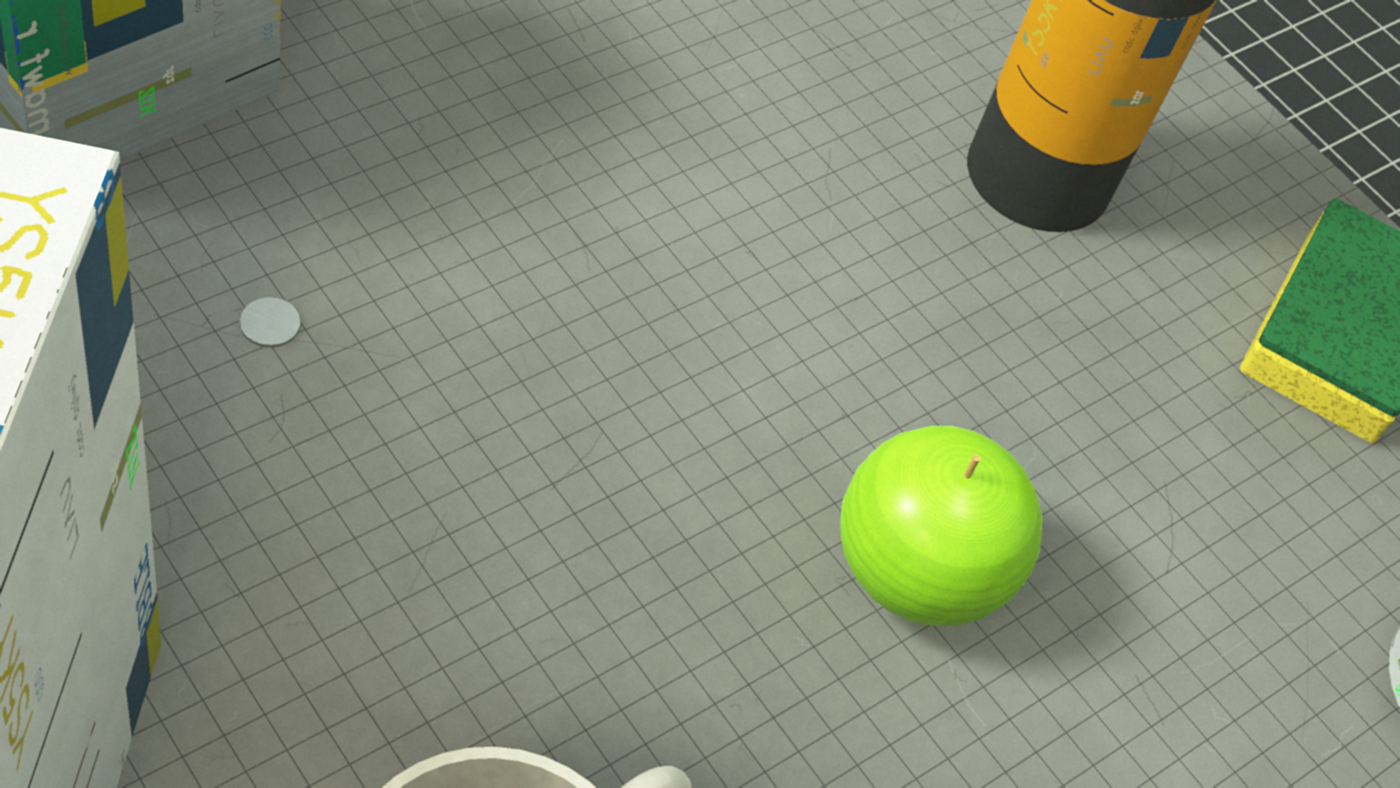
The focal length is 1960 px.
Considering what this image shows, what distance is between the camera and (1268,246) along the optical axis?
786 millimetres

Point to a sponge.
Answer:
[1337,324]

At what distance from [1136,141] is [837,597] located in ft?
0.72

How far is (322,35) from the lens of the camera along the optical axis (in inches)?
29.94

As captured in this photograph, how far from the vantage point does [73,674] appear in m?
0.48

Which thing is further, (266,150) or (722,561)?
(266,150)

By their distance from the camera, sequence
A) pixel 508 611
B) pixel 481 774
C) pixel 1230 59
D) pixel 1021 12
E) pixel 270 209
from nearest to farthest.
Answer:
pixel 481 774, pixel 508 611, pixel 270 209, pixel 1021 12, pixel 1230 59

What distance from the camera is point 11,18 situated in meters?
0.62

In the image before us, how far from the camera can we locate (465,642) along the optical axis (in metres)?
0.62

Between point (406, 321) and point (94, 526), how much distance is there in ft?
0.75

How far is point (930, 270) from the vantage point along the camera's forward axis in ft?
2.45

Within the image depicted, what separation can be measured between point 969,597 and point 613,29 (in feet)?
0.98

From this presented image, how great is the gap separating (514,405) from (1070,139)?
0.23m

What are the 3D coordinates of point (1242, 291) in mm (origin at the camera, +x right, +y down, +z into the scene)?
(213, -40, 769)

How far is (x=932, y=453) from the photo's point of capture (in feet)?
2.04

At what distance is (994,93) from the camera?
755 mm

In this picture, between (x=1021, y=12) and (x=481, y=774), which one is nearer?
(x=481, y=774)

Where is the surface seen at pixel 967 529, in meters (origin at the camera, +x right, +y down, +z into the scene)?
(0.083, 0.042, 0.610)
